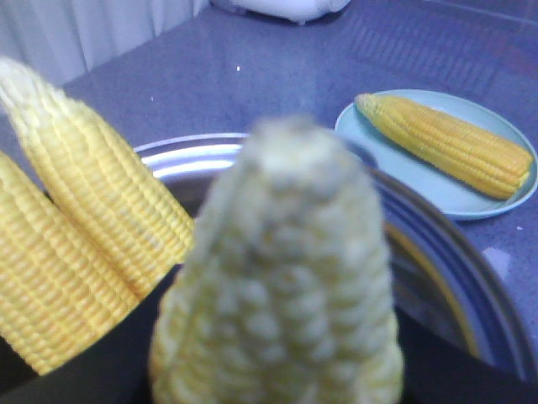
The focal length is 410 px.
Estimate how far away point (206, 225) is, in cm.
6.6
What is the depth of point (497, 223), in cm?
38.4
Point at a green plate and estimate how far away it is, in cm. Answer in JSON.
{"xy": [458, 201], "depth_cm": 39.4}
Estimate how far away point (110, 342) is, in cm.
7.7
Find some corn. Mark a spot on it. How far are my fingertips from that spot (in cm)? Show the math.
Where the fingertips would meet: pixel (260, 286), depth ≈ 12.0 cm
Corn: pixel (488, 162), depth ≈ 38.2 cm
Forward = object depth − fingertip depth = 38.2 − 12.0 = 26.2 cm
Right of the fingertips ≈ 20.8 cm
Down from the fingertips ≈ -4.8 cm
Total distance = √(forward² + right² + down²) = √(26.2² + 20.8² + (-4.8)²) = 33.8 cm
